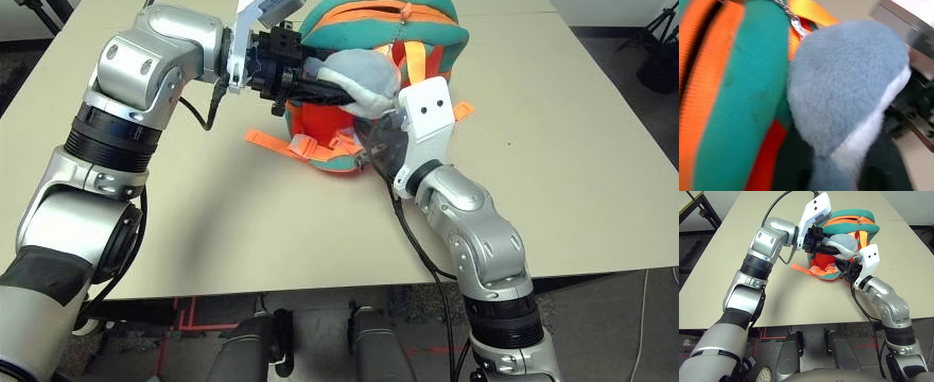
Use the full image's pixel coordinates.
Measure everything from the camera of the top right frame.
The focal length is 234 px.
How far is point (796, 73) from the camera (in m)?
0.11
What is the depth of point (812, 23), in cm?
15.3
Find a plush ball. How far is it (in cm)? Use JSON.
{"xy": [845, 84], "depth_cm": 9.7}
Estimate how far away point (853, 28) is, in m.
0.11
